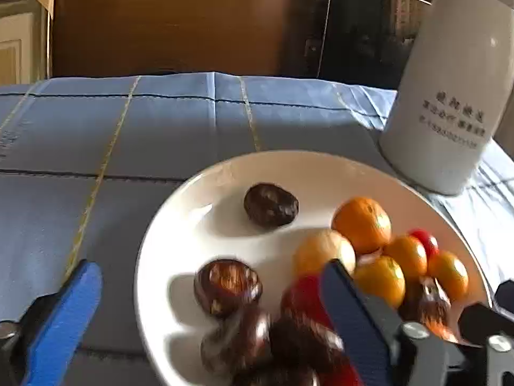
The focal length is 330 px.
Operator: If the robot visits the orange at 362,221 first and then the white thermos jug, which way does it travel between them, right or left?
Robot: right
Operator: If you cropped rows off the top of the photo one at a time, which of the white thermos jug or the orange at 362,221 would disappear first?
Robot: the white thermos jug
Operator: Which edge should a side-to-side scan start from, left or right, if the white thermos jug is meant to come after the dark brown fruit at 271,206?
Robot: left
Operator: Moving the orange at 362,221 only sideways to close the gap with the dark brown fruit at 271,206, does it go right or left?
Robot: left
